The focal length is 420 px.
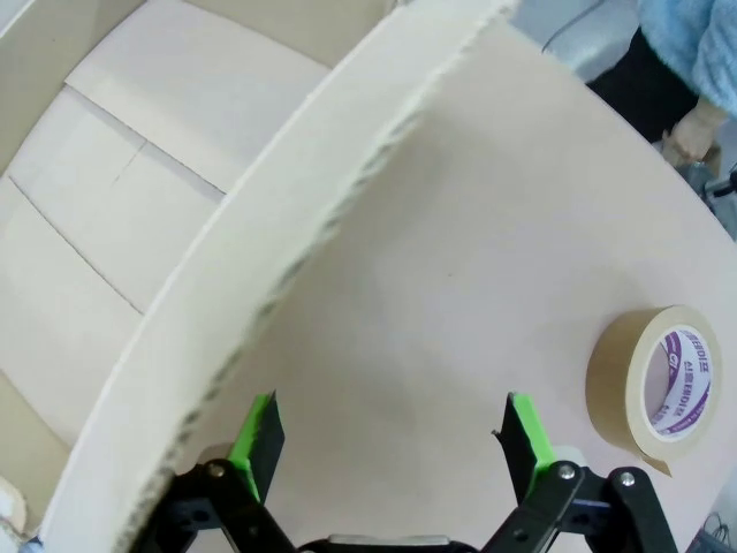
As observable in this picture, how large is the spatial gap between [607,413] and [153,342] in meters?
0.271

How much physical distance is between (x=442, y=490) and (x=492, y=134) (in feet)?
0.838

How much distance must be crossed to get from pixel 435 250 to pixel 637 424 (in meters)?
0.179

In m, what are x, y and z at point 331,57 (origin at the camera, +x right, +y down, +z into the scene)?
(-0.028, -0.164, 0.263)

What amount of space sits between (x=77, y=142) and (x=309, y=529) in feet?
1.107

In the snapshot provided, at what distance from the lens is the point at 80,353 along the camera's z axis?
0.237 metres

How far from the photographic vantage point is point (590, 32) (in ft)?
4.495

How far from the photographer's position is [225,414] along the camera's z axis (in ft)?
0.799

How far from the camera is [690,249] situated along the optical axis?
0.289m

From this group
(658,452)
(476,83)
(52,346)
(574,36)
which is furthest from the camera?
(574,36)

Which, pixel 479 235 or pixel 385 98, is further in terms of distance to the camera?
pixel 479 235

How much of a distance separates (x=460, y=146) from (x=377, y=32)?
0.123m

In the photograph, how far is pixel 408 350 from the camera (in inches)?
10.17

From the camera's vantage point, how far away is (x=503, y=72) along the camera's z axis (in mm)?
292

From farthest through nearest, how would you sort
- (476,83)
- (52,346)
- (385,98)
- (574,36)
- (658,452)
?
(574,36) > (476,83) > (52,346) > (658,452) > (385,98)

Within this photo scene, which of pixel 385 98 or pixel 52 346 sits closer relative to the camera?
pixel 385 98

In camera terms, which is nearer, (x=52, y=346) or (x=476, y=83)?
(x=52, y=346)

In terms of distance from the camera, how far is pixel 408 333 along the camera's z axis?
0.260m

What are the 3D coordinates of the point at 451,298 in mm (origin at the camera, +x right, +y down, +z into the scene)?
(54, 8, 265)

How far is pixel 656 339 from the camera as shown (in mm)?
223

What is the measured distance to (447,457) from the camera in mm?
251

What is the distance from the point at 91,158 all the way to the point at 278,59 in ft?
0.538

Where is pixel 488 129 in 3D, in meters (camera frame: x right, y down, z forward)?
(0.089, -0.117, 0.284)
